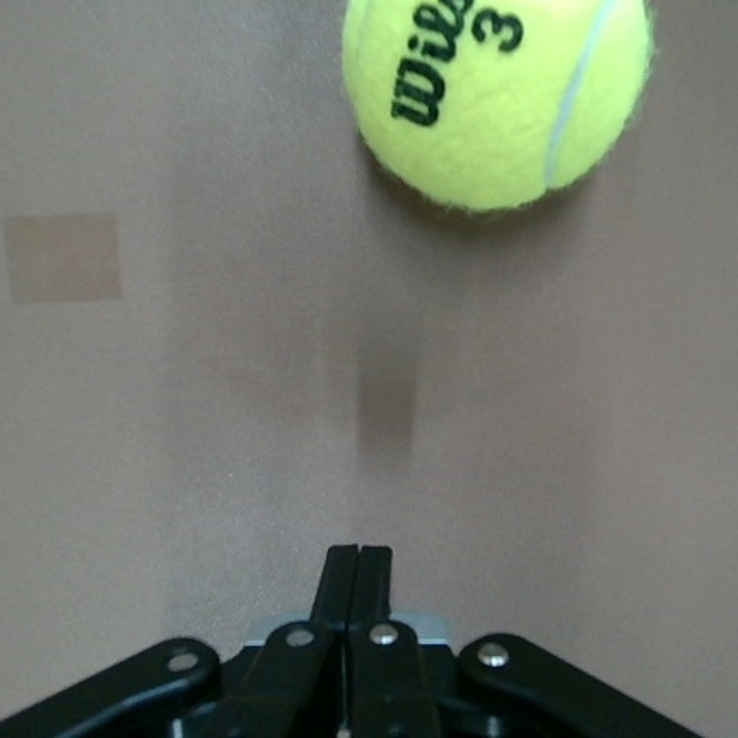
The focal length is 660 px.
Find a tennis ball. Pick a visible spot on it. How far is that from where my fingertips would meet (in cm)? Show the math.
Where the fingertips would meet: pixel (360, 585), depth ≈ 16.4 cm
Tennis ball: pixel (496, 36), depth ≈ 12.6 cm
Ahead = object depth − fingertip depth = 12.6 − 16.4 = -3.8 cm
Right of the fingertips ≈ 2.8 cm
Down from the fingertips ≈ -12.0 cm
Distance = √(ahead² + right² + down²) = √((-3.8)² + 2.8² + (-12.0)²) = 12.9 cm
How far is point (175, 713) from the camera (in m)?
0.103
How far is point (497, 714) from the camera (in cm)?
10.3
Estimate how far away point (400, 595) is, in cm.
20.4
